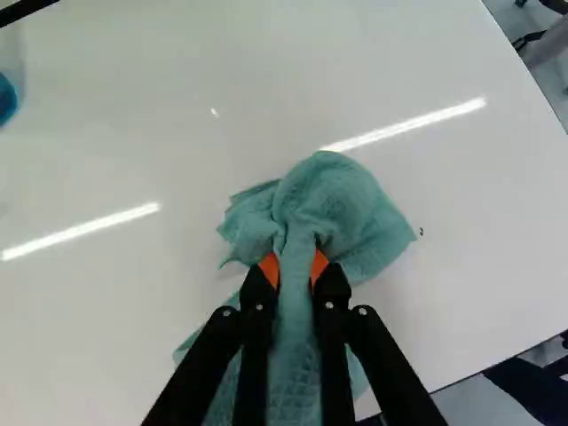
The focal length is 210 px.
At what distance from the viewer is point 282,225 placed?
0.14m

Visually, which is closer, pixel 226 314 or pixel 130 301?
pixel 226 314

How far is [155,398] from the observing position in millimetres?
186

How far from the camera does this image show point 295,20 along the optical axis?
0.25 meters

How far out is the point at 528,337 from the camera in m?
0.19

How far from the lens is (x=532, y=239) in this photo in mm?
204

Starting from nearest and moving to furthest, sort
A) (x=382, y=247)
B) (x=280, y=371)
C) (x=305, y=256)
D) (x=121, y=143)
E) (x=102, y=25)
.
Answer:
(x=280, y=371), (x=305, y=256), (x=382, y=247), (x=121, y=143), (x=102, y=25)

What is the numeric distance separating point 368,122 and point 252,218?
0.563 ft

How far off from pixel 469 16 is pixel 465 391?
49.74 inches

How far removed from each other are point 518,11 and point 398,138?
2011 millimetres

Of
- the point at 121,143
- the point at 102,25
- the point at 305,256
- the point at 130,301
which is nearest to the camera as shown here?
the point at 305,256

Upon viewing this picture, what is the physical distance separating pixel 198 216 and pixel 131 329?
12.2 cm

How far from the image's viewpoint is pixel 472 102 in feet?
0.75

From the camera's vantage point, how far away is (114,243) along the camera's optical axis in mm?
211

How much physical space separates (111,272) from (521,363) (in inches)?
41.93

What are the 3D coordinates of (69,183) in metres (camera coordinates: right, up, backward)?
(-0.239, 0.041, -0.223)

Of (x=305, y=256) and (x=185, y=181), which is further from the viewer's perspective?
(x=185, y=181)

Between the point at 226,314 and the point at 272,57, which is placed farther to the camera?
the point at 272,57

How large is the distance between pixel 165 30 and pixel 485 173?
1.317 ft

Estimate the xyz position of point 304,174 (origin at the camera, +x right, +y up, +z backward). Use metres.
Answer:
(0.009, 0.033, -0.149)

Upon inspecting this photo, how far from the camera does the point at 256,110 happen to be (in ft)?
0.76

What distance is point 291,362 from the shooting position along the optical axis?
0.346 ft

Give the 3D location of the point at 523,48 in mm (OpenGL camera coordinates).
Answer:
(1304, 976, -1114)
